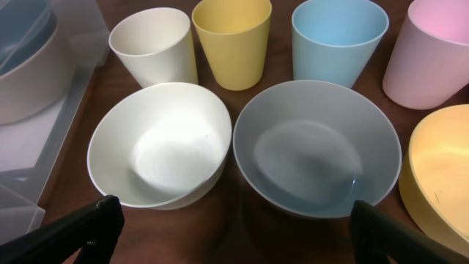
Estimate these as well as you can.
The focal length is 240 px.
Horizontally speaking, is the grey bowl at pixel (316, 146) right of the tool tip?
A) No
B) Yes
B
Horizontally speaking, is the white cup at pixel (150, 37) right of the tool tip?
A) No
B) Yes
A
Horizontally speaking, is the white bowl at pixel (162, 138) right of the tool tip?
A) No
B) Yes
A
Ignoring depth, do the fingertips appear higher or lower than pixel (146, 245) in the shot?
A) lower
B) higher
B
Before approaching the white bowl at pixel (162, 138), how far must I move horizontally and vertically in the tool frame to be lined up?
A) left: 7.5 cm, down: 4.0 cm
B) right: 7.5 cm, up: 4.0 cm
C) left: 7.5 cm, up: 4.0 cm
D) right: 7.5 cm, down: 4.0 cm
A
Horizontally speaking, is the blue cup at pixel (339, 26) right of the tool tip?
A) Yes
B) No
A
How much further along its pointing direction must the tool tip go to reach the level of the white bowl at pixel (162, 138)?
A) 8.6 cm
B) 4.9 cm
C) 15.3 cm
C
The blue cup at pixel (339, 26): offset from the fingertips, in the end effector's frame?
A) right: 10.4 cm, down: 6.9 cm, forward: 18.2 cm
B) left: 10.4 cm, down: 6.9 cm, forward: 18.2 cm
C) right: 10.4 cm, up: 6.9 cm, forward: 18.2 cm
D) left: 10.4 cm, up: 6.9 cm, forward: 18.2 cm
C
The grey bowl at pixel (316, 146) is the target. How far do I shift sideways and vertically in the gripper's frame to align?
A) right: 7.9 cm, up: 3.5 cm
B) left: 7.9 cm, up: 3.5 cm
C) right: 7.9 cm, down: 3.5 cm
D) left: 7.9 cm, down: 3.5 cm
C
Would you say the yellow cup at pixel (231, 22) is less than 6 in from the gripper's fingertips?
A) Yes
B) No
B
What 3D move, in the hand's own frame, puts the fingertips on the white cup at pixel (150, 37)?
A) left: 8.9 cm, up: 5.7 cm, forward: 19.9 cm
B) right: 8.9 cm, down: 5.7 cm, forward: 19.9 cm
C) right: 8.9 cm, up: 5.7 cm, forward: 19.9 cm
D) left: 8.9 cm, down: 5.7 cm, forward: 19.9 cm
A
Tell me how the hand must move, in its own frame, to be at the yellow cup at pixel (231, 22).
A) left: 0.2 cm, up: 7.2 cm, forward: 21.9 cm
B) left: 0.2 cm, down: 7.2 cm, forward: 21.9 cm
A
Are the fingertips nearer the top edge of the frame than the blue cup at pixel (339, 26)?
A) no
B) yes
A
